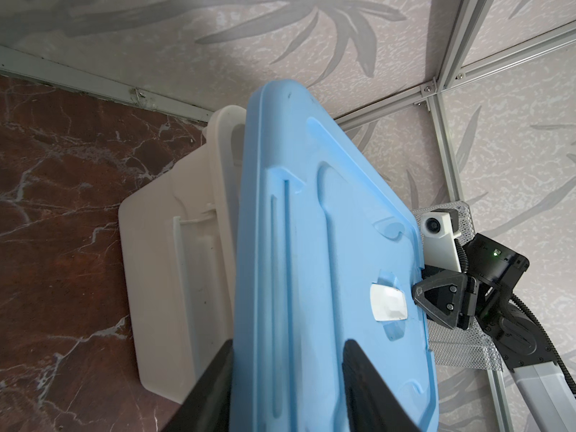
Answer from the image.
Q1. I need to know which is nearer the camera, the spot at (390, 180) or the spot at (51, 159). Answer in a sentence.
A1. That's the spot at (51, 159).

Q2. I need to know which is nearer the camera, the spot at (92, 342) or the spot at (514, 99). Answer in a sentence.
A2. That's the spot at (92, 342).

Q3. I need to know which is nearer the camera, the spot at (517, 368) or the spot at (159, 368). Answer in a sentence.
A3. That's the spot at (159, 368).

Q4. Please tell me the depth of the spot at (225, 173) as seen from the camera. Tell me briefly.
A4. About 14.9 cm from the camera.

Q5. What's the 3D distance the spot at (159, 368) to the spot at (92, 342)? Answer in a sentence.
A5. I'd say 6.3 cm.

